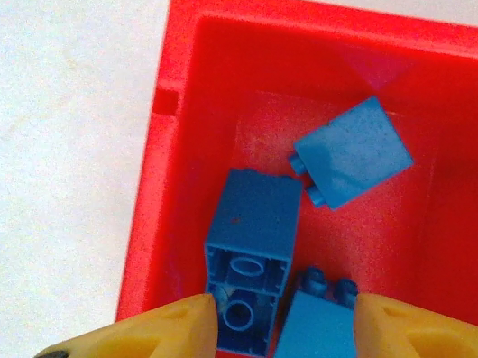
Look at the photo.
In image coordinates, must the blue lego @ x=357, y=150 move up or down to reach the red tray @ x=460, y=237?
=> down
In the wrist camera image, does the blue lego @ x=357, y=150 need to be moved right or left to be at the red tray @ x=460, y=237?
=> right
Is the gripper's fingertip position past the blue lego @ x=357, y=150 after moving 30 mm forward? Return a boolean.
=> False
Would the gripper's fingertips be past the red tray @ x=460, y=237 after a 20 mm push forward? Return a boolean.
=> False
